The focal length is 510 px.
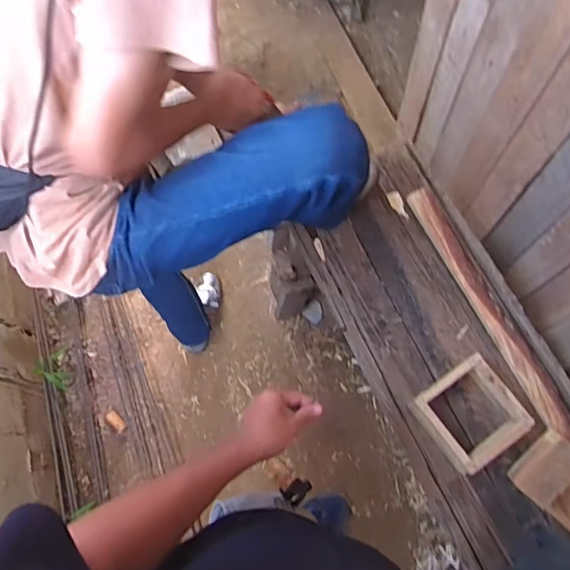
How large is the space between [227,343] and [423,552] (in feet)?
2.715

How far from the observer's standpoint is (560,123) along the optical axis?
86.7 cm

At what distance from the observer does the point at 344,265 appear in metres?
1.050

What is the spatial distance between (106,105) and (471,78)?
0.799 meters

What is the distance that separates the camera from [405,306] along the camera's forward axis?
3.339 feet

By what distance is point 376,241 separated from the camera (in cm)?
105.3

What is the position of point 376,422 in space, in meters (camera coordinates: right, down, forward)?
(0.265, 0.399, 1.491)

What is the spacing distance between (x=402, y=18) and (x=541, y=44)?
1383 mm

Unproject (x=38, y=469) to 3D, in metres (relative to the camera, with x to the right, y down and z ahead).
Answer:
(-0.681, 0.509, 1.417)

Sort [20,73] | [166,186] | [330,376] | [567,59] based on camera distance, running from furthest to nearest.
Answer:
[330,376] > [567,59] > [166,186] > [20,73]

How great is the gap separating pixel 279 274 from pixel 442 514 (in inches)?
27.18

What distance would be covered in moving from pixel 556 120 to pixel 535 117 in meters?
0.052

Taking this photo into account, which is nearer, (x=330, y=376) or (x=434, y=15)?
(x=434, y=15)

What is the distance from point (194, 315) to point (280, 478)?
0.528 metres

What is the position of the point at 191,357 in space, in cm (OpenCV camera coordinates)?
(-29.9, 23.1, 163.6)

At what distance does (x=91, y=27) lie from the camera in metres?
0.496

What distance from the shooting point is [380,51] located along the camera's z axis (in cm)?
200.6

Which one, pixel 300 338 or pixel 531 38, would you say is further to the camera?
pixel 300 338

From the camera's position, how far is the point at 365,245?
105.4cm

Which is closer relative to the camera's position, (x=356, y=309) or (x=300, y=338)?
(x=356, y=309)

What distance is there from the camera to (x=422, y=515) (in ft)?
4.529

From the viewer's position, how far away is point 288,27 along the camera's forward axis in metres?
1.986

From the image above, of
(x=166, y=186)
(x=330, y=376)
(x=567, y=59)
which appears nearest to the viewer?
(x=166, y=186)
